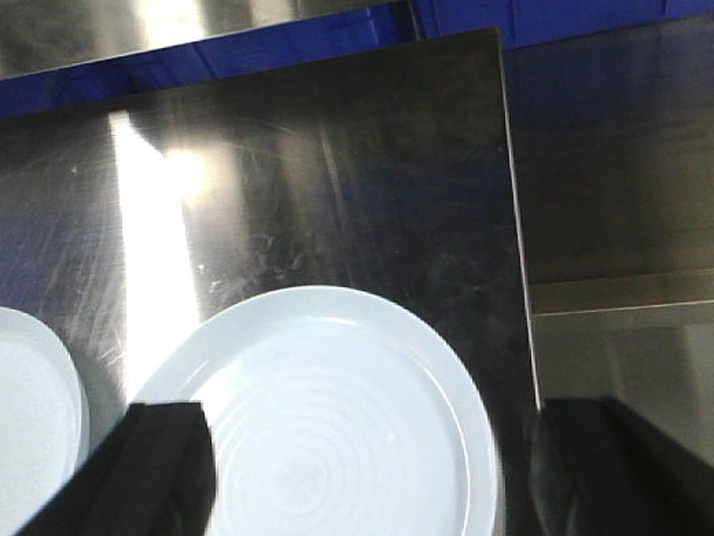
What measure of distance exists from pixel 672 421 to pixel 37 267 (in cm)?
90.6

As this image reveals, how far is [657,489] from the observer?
0.288 ft

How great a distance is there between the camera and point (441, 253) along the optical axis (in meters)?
0.354

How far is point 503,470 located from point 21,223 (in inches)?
13.72

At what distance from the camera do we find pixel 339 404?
12.71 inches

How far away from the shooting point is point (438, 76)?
1.368 feet

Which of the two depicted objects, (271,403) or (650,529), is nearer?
(650,529)

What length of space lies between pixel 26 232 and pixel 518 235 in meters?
0.315

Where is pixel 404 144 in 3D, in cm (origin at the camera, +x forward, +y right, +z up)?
(39.8, 2.8, 7.2)

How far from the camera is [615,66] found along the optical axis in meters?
0.933

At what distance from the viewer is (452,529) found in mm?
280

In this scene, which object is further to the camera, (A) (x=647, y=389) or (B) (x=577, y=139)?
(A) (x=647, y=389)

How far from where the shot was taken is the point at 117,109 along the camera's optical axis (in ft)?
1.578

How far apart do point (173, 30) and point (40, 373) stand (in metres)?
0.213

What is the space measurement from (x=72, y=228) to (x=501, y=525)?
315mm

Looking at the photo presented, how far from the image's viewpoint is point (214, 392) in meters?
0.346

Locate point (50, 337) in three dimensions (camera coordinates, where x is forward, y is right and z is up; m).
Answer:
(0.385, -0.171, -0.039)

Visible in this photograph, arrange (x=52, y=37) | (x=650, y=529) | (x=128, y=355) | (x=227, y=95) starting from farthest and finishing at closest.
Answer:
1. (x=227, y=95)
2. (x=52, y=37)
3. (x=128, y=355)
4. (x=650, y=529)

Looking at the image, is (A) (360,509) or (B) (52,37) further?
(B) (52,37)

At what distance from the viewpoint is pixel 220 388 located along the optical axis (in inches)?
13.60

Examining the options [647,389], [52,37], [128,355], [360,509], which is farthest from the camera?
[647,389]

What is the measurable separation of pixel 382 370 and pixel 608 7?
784mm

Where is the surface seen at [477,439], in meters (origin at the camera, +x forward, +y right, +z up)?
(0.291, 0.051, -0.072)
